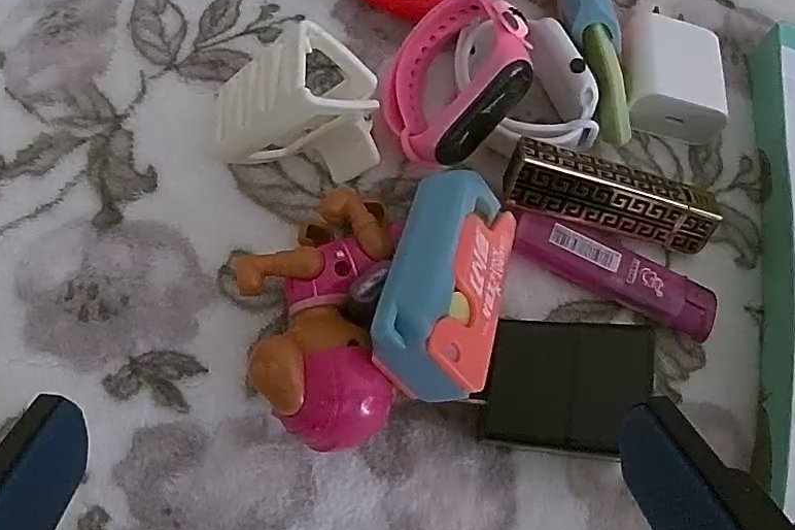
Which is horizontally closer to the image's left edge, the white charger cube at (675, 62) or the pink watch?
The pink watch.
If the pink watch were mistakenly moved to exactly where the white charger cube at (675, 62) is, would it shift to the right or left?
Right.
